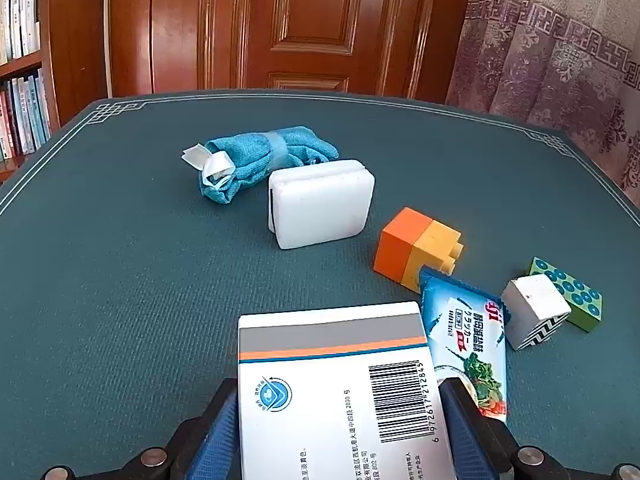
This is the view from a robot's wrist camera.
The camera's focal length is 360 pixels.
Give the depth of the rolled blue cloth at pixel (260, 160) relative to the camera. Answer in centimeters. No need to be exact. The rolled blue cloth at pixel (260, 160) is at a depth of 24 cm.
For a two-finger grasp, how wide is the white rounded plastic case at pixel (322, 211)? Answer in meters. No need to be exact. The white rounded plastic case at pixel (322, 211) has a width of 0.06 m.
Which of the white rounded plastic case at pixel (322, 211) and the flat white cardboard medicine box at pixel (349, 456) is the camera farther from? Depth comparison of the white rounded plastic case at pixel (322, 211) and the flat white cardboard medicine box at pixel (349, 456): the farther is the white rounded plastic case.
